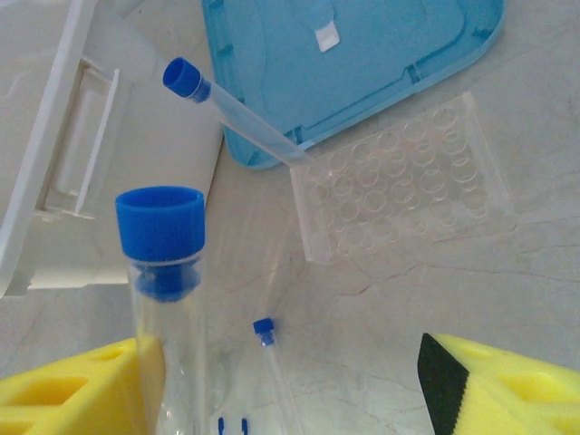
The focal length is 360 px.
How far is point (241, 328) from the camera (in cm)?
31.3
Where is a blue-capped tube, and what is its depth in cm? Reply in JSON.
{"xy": [161, 222], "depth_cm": 5.8}
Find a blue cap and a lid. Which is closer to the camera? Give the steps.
Blue cap: pixel (184, 79), depth ≈ 16.1 cm
Lid: pixel (387, 50), depth ≈ 28.7 cm
Comparison: 16.1 < 28.7
Closer: blue cap
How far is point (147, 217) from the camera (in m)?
0.058
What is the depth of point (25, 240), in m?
0.214
